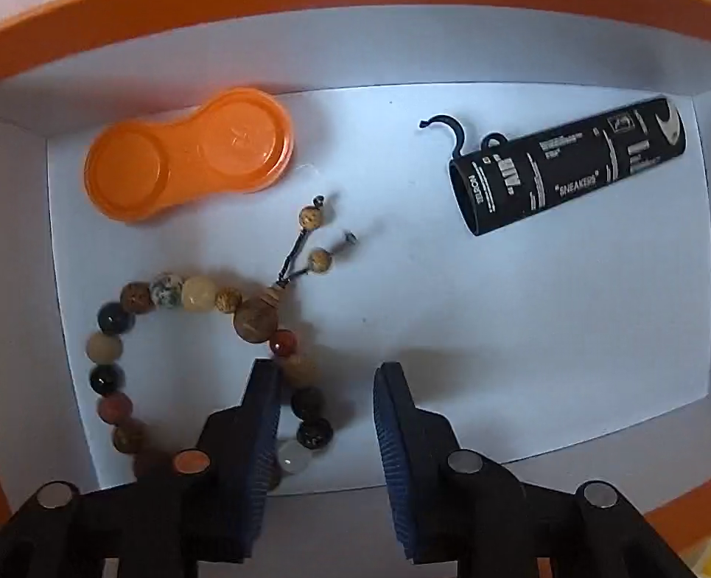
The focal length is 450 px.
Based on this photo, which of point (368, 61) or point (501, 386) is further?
point (501, 386)

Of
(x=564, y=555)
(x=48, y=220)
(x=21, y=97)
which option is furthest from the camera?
(x=48, y=220)

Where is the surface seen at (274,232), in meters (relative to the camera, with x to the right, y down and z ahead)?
(-0.024, -0.017, 0.132)

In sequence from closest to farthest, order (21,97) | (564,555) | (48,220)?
(564,555) < (21,97) < (48,220)

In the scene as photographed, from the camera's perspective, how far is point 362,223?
0.441ft

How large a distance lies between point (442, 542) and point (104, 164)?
0.413 feet

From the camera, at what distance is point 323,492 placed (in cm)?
14.3

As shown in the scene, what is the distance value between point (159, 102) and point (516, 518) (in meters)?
0.139

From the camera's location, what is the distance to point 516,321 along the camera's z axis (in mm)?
142

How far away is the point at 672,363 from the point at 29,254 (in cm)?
23.8

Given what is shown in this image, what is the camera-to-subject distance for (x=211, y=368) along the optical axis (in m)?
0.136

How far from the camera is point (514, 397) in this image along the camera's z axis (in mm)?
145

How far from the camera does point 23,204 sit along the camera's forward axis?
114mm

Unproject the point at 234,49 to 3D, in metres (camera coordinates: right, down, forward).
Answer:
(-0.029, -0.059, 0.098)

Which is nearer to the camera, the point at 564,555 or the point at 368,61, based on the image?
the point at 564,555

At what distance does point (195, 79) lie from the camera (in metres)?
0.110

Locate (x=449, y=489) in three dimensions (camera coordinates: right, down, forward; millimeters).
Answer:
(18, 37, 78)

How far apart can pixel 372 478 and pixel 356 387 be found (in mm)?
34

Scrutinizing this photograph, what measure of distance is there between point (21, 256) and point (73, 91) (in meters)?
0.054

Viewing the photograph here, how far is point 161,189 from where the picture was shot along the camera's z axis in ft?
0.384

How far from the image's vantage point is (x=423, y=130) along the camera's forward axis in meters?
0.133

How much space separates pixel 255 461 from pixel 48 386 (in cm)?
8.7

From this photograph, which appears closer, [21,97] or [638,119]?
[21,97]
